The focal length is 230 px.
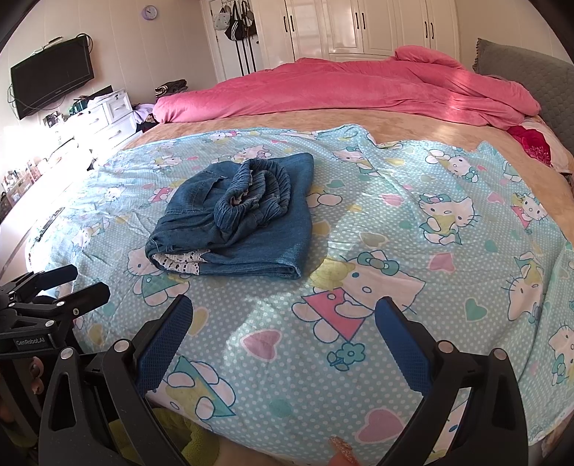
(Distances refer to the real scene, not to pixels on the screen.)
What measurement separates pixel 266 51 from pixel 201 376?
2992 millimetres

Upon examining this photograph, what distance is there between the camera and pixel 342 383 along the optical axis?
134 mm

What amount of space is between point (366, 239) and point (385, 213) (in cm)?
6.0

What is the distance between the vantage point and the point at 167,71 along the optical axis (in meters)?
1.87

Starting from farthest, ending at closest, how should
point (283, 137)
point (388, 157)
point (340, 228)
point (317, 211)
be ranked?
1. point (283, 137)
2. point (388, 157)
3. point (317, 211)
4. point (340, 228)

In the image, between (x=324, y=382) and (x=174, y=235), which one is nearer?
(x=324, y=382)

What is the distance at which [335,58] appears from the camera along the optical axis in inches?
76.84

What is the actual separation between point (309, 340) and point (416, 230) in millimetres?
179

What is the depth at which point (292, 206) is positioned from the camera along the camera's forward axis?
262 millimetres

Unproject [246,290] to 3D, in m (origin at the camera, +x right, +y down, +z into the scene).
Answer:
(-0.039, 0.054, 0.208)

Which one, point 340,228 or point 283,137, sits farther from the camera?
point 283,137

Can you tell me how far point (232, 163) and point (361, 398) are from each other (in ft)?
1.09

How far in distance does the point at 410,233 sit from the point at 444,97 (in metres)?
0.83

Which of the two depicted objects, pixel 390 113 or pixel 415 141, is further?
pixel 390 113

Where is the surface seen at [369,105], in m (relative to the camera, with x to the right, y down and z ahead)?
(0.281, -0.435, 0.647)

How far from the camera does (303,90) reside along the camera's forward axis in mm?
661

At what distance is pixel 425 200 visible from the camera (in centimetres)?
27.4

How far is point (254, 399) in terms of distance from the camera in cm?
13.9

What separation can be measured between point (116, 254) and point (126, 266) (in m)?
0.05

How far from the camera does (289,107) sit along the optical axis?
0.68 m

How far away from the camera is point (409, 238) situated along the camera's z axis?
0.23m

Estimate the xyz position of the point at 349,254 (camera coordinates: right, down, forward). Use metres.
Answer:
(0.063, 0.022, 0.222)

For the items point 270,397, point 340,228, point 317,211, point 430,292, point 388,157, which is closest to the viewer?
point 270,397
